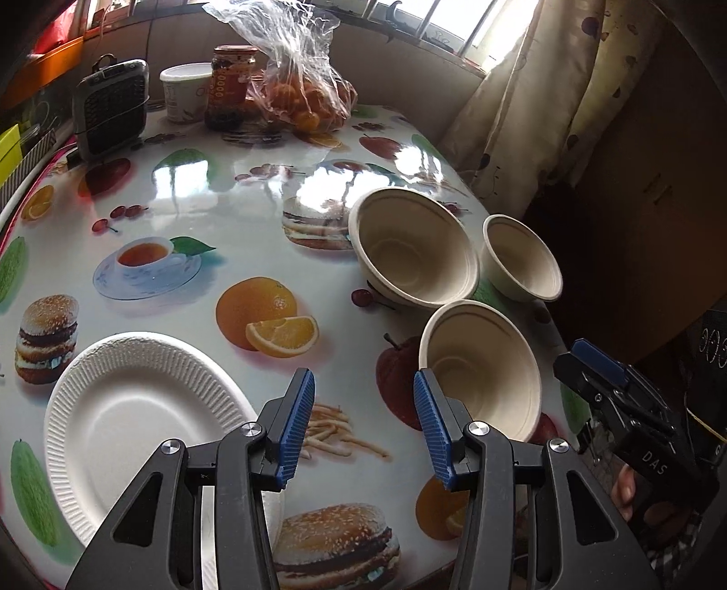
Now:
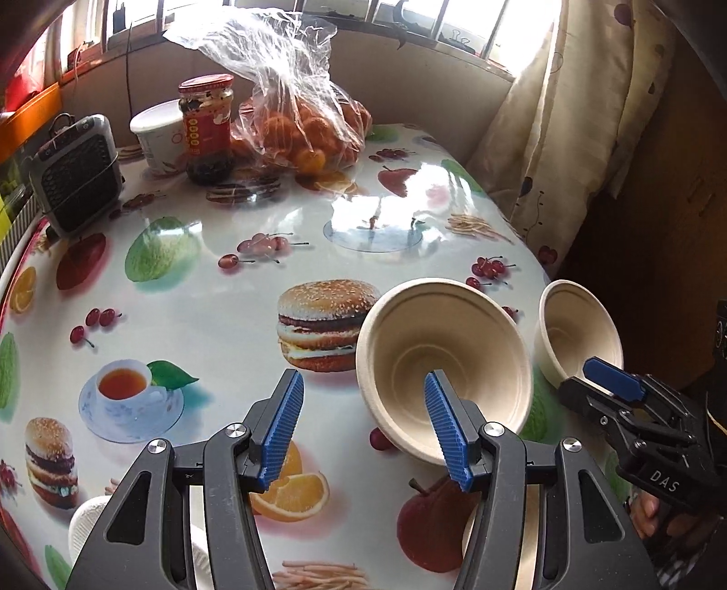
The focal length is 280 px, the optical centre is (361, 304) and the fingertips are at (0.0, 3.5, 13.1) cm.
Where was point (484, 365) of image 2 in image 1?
[441, 260]
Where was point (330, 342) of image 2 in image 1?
[322, 231]
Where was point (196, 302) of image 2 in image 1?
[215, 201]
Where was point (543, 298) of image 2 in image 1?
[486, 222]
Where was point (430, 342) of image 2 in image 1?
[401, 240]
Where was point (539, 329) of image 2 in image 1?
[485, 246]
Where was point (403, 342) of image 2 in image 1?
[380, 234]
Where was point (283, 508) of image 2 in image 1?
[278, 345]
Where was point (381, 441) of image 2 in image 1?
[361, 300]
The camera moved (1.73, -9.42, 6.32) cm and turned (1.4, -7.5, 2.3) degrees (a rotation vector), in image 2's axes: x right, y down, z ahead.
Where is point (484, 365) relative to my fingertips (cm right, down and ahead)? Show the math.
Same point in image 1: (441, 260)
Lens distortion: too large to triangulate
Depth by eye ~ 20.5 cm
Right of the camera ~ 9.8 cm
Down from the camera ~ 4.8 cm
From the fingertips = (right, down, depth) - fingertips = (9.8, 4.8, 20.5) - (0.0, 3.5, 13.1) = (9.8, 1.3, 7.4) cm
Between the fingers? no
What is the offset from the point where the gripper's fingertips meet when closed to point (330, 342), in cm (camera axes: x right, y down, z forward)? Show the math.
Same point in image 1: (322, 231)
Lens distortion: small
Corrected for the turn = (322, 231) rotated by (-1.4, 7.5, -2.3) degrees = (356, 240)
Disparity in y = 240 - 342 = -102 px
Pixels from centre = 240 - 304 = -64 px
Depth = (focal length * move down - pixels from centre * move ahead) / disparity = (280 * (-9.42) - (-64) * 6.32) / (-102) = (-2637.6 - (-404.48)) / (-102) = -2233.12 / (-102) = 21.9 cm
Right of the camera = (x - centre x) * depth / focal length = (330 - 361) * 21.9 / 280 = -2.4 cm
Down from the camera = (y - centre y) * depth / focal length = (342 - 304) * 21.9 / 280 = 3.0 cm
From the fingertips = (right, down, depth) - fingertips = (-2.4, 3.0, 21.9) - (0.0, 3.5, 13.1) = (-2.4, -0.5, 8.8) cm
Between the fingers? no
